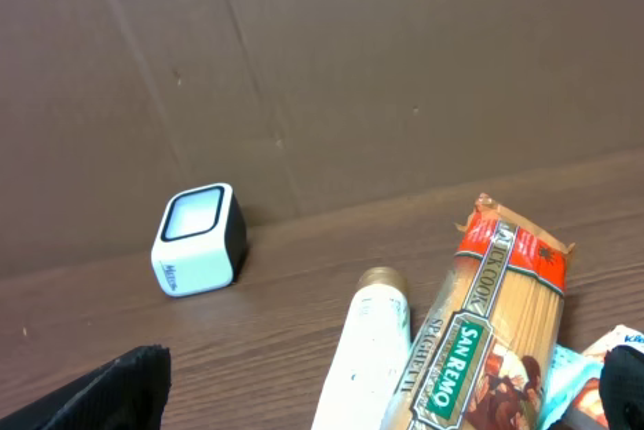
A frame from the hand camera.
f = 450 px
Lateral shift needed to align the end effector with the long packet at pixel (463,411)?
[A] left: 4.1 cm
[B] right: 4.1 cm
B
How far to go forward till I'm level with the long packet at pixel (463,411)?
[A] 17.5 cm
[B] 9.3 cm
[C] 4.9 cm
B
